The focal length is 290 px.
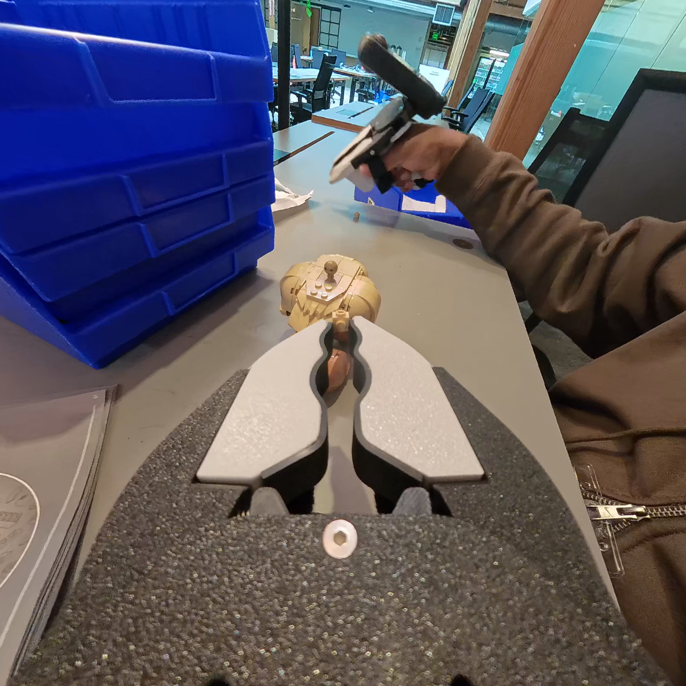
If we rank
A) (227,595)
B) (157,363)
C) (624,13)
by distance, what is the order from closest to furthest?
(227,595) < (157,363) < (624,13)

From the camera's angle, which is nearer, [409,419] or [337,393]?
[409,419]

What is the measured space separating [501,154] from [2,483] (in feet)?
1.94

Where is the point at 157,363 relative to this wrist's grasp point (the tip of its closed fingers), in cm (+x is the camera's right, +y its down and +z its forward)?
(-14.4, 2.6, 8.1)

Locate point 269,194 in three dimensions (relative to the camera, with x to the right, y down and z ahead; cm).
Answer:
(-7.0, -14.1, 27.4)

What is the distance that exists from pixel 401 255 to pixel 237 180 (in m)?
0.25

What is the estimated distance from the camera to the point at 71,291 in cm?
15.6

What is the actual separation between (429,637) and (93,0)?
44.6 cm

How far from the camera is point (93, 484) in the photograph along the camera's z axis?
0.521ft

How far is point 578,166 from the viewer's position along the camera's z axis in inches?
48.46

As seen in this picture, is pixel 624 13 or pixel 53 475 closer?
pixel 53 475

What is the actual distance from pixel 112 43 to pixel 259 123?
0.12m

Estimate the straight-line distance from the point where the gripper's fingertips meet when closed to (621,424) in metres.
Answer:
0.26

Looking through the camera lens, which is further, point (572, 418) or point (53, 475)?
point (572, 418)

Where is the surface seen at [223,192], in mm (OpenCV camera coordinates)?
(-93, -117, 223)

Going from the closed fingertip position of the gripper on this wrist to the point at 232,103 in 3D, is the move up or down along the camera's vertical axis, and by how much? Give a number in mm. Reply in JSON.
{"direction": "up", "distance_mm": 157}

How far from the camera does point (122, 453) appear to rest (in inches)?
6.91

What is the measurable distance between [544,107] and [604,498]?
162.6 centimetres

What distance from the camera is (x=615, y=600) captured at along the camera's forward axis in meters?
0.17

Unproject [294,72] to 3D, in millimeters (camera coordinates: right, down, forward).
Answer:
(-648, -3647, 3884)

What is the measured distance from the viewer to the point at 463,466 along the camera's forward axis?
65mm

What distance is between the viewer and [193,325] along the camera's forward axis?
25.9 centimetres

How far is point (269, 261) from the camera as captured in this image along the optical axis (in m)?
0.35

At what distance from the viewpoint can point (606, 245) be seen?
1.227ft

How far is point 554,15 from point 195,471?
5.740 ft

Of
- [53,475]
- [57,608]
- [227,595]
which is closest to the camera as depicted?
[227,595]

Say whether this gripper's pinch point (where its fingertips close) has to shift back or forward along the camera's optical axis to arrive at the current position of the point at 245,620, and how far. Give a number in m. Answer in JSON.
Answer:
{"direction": "back", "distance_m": 0.103}
